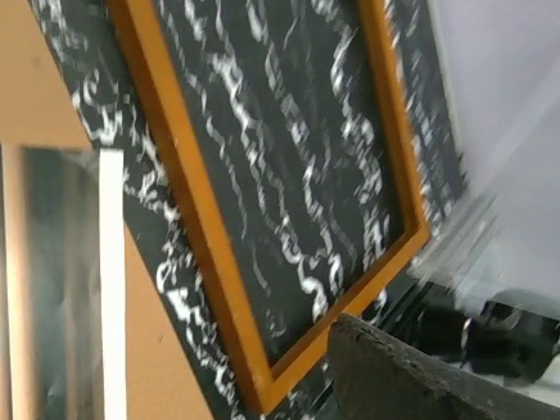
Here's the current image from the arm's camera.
Distance between pixel column 77, row 37 and pixel column 123, row 376 please
a) 45.6 cm
b) 22.0 cm
b
Distance between pixel column 432, row 418 and pixel column 207, row 80 please
a) 53.6 cm
b) 36.7 cm
c) 25.0 cm
b
Distance between pixel column 64, row 18 and pixel column 270, row 375 please
a) 14.8 cm
b) 30.6 cm
c) 63.5 cm
d) 131.5 cm
b
camera to pixel column 263, row 333 distance pls
a) 31.1 cm
b) 47.5 cm
b
I want to know how far pixel column 270, row 375 is from the camera.
a) 15.4 cm
b) 26.4 cm
c) 45.2 cm
c
